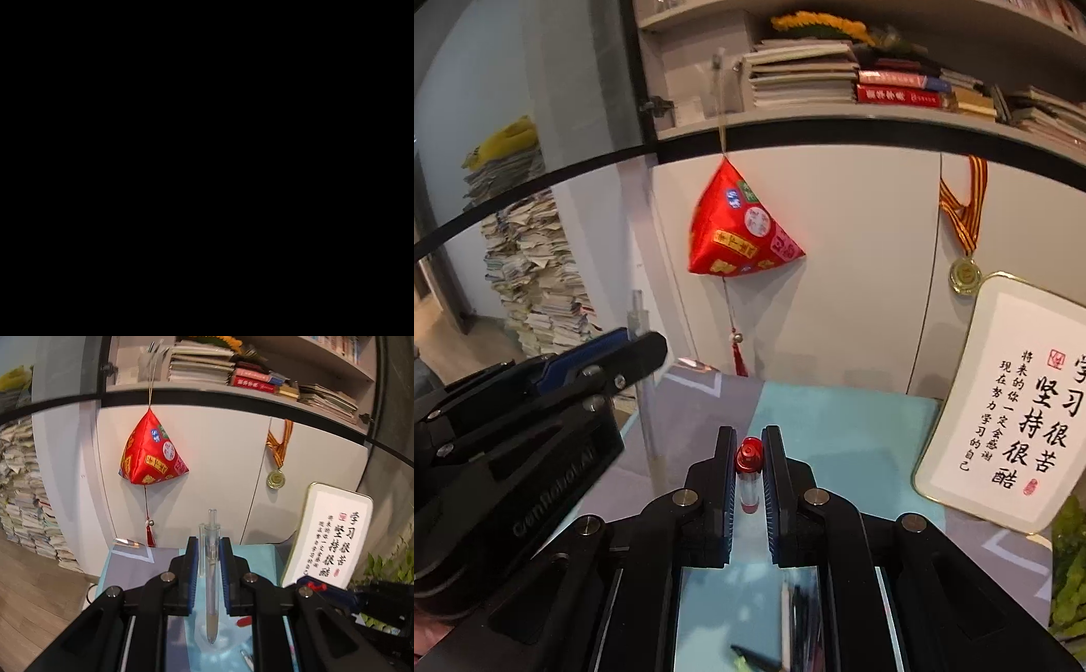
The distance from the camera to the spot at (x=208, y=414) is 44.3 cm.
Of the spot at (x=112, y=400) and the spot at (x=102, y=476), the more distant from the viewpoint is the spot at (x=102, y=476).
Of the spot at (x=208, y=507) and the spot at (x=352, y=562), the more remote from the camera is the spot at (x=208, y=507).
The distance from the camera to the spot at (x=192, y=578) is 8.1 cm.
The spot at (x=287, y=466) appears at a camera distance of 54.5 cm.
